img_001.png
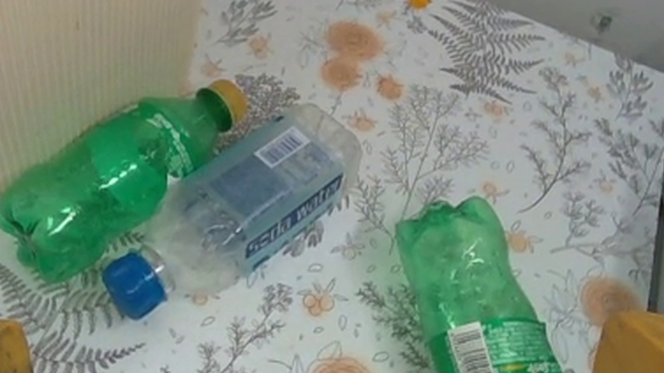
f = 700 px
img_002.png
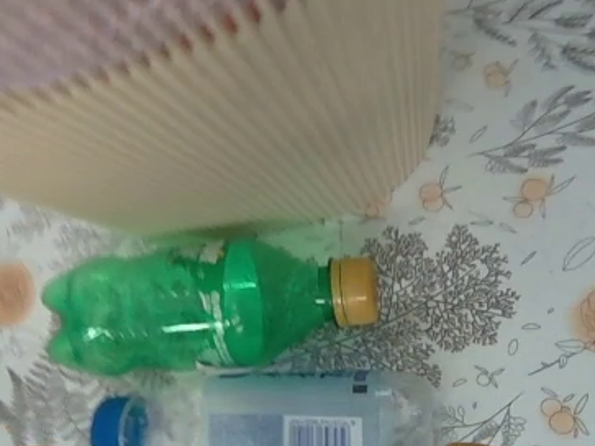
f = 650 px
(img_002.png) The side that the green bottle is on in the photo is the left.
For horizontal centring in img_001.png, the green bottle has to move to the right.
